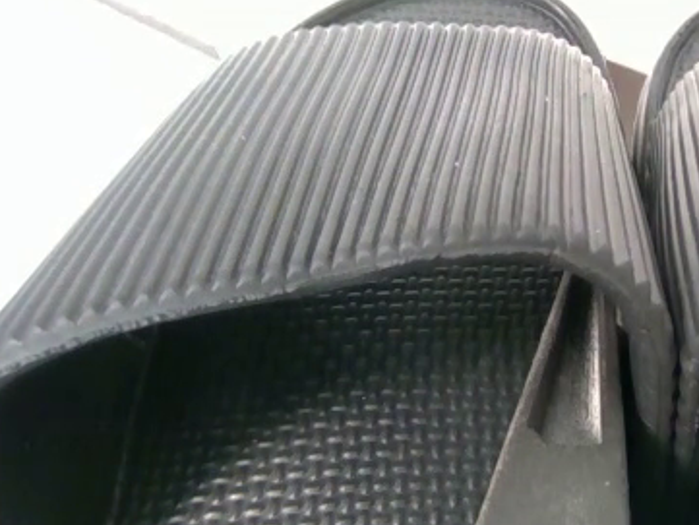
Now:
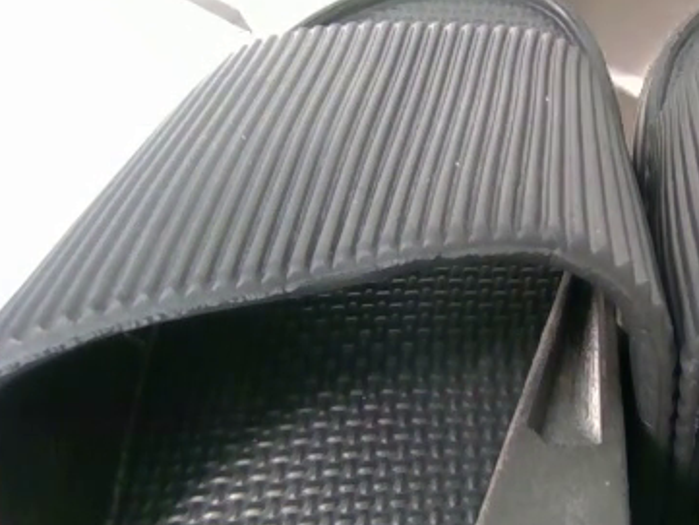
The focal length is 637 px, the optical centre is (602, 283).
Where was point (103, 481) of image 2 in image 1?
on the gripper
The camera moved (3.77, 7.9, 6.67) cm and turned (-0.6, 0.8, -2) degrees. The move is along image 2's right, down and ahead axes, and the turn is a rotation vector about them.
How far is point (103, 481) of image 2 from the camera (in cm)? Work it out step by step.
In image 1: it moves with the camera, so can't triangulate
Depth by eye: about 10.7 cm
